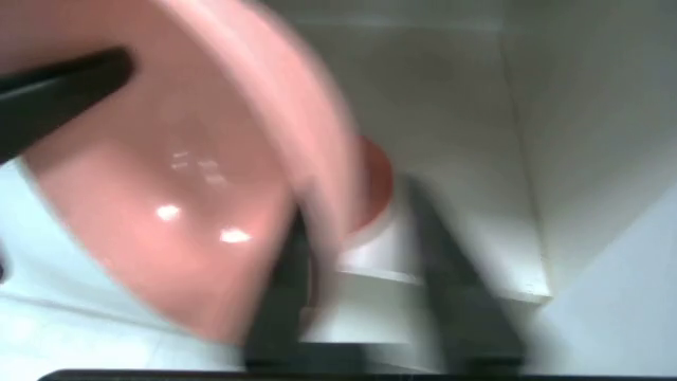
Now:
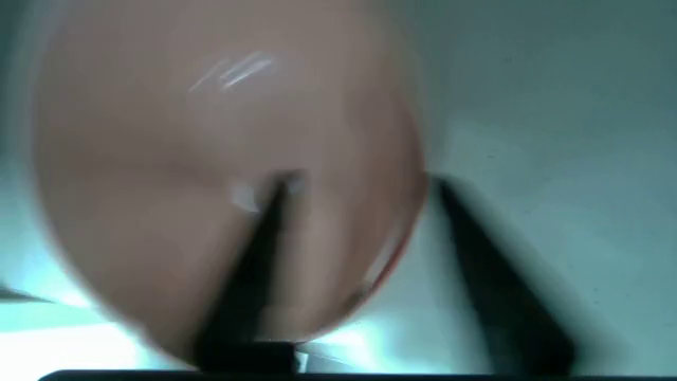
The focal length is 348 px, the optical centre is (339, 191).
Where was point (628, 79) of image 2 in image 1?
[482, 166]
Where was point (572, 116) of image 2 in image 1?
[460, 178]
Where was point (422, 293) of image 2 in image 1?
[395, 236]
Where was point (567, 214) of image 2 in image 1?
[457, 212]
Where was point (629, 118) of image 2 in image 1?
[483, 181]
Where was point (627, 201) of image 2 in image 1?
[481, 209]
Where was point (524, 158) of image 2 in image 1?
[440, 192]
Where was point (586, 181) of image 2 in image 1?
[465, 202]
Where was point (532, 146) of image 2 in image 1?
[443, 188]
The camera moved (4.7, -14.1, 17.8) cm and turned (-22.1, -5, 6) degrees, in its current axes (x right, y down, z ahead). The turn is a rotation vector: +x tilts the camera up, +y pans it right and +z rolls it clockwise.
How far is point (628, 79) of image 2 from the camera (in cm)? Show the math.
Match in image 1: (482, 166)
Lens distortion: small
Corrected for the turn = (482, 166) rotated by (22.1, 5, -6) degrees = (528, -5)
Parallax in x = 528 - 628 = -100 px
Pixels from centre = 528 - 339 = 189 px
Depth = (focal length · move right - pixels from centre · move ahead) / parallax = (348 · 4.7 - 189 · 17.8) / (-100) = (1635.6 - 3364.2) / (-100) = -1728.6 / (-100) = 17.3 cm
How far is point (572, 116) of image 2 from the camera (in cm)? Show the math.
Match in image 1: (460, 178)
Lens distortion: small
Corrected for the turn = (460, 178) rotated by (22.1, 5, -6) degrees = (501, 14)
Parallax in y = 14 - 116 = -102 px
Pixels from centre = 14 - 191 = -177 px
Depth = (focal length · move down - pixels from centre · move ahead) / parallax = (348 · (-14.1) - (-177) · 17.8) / (-102) = (-4906.8 - (-3150.6)) / (-102) = -1756.2 / (-102) = 17.2 cm
